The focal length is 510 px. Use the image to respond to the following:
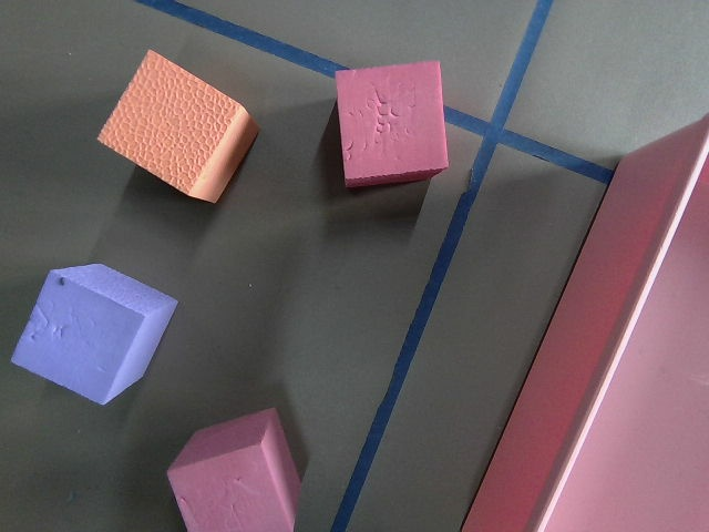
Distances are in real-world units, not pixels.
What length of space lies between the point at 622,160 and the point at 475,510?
26.2cm

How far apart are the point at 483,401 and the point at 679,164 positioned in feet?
0.635

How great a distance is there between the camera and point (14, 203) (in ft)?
1.144

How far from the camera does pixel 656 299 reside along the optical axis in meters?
0.358

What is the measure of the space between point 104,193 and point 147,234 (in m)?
0.040

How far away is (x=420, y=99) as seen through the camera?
293 millimetres

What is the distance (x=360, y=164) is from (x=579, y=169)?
0.535 feet

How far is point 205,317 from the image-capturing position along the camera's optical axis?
0.355 m

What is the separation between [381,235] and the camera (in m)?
0.354

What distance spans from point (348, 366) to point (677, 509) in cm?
26.0

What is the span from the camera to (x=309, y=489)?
0.364m

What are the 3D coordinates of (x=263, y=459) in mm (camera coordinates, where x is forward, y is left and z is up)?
(305, 55, -116)

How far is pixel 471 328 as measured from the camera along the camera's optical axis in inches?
14.12

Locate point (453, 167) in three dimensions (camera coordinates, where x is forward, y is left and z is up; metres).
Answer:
(0.352, -0.067, 0.066)

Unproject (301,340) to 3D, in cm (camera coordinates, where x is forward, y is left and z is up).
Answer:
(35.8, 3.8, -5.3)

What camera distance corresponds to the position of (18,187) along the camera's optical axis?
0.348m

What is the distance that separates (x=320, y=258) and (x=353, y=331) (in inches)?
2.21

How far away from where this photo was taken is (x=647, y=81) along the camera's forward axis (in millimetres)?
351
